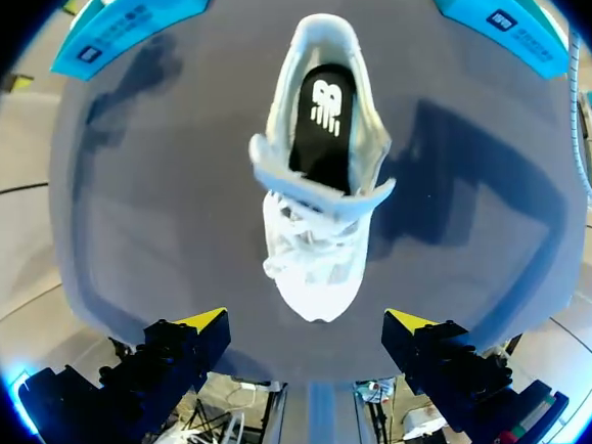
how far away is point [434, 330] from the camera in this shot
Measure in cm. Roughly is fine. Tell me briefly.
Somewhere near 7 centimeters.

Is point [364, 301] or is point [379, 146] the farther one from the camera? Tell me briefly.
The more distant is point [364, 301].

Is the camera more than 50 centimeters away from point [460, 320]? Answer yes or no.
no

